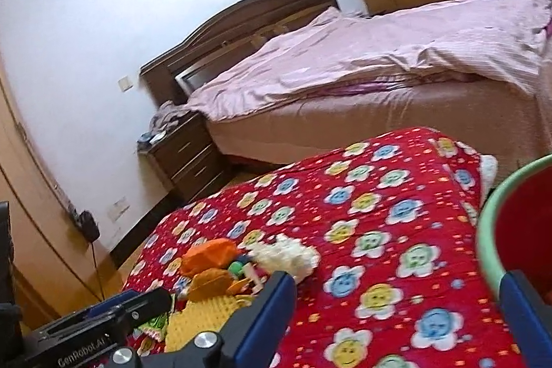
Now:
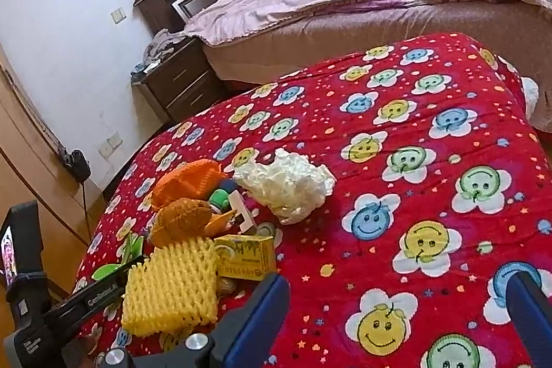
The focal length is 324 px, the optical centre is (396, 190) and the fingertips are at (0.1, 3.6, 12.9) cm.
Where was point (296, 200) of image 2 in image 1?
[292, 271]
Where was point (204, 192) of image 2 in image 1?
[224, 264]
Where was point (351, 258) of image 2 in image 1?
[330, 309]
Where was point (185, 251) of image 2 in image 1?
[214, 304]
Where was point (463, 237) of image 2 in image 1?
[403, 293]
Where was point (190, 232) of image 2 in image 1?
[218, 292]
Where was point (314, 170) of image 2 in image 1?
[305, 250]
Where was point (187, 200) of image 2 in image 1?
[216, 270]
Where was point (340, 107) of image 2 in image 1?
[325, 199]
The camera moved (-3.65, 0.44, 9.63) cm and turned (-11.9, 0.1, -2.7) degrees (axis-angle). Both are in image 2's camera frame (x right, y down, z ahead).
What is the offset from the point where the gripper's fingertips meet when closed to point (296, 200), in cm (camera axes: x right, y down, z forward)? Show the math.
Match in image 1: (292, 271)
Lens distortion: small
With the camera's turn undone = (292, 271) rotated by (11.9, -0.1, 2.7) degrees = (292, 197)
Disparity in x = 292 - 296 = -4 px, too small to triangulate
Depth: about 20.2 cm
Right of the camera: about -6.5 cm
Down from the camera: about 0.7 cm
From the fingertips = (right, down, depth) - fingertips = (-6.5, 0.7, 20.2) - (0.1, 3.6, 12.9) = (-6.6, -2.9, 7.3) cm
Between the fingers? no
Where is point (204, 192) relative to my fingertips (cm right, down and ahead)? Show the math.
Match in image 1: (224, 264)
Lens distortion: too large to triangulate
Depth: about 25.7 cm
Right of the camera: about -17.4 cm
Down from the camera: about 0.2 cm
From the fingertips = (right, down, depth) - fingertips = (-17.4, 0.2, 25.7) - (0.1, 3.6, 12.9) = (-17.5, -3.4, 12.8) cm
Between the fingers? no
